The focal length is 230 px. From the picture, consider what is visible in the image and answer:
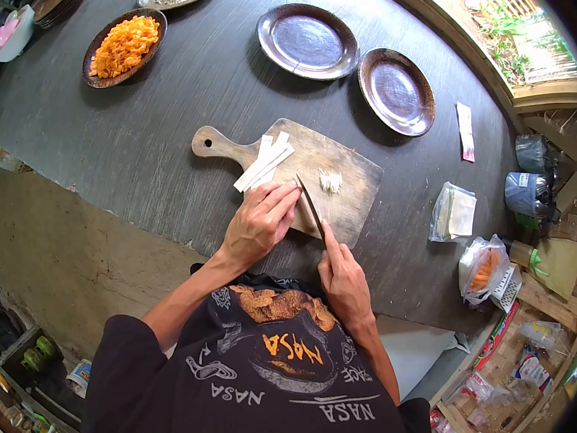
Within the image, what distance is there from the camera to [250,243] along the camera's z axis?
1.045 feet

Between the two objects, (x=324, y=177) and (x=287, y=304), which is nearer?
(x=287, y=304)

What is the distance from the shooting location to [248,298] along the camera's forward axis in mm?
285

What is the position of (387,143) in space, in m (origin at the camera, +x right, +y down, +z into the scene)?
(0.195, -0.141, 0.400)

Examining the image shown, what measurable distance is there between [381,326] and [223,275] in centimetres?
49.4

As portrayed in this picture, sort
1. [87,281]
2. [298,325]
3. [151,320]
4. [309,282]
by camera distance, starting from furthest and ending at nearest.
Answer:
[87,281] → [309,282] → [151,320] → [298,325]

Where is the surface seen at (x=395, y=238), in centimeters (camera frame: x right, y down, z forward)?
(22.5, 4.3, 43.8)

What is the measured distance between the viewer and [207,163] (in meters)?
0.346

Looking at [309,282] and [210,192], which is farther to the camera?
[309,282]

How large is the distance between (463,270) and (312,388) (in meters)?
0.553

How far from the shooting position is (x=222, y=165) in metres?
0.354

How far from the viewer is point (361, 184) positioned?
389mm

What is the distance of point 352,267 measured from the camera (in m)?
0.335

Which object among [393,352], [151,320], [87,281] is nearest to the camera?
[151,320]

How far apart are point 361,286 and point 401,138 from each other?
29.7cm

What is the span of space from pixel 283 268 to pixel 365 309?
0.527ft

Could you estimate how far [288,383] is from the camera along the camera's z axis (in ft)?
0.574

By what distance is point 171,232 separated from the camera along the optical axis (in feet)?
1.148

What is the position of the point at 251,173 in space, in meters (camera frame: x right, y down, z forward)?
(-0.056, -0.066, 0.345)

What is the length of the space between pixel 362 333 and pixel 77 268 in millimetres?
1931

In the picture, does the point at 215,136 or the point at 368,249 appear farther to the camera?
the point at 368,249

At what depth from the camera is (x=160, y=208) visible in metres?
0.339

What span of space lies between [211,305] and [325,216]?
0.230 meters
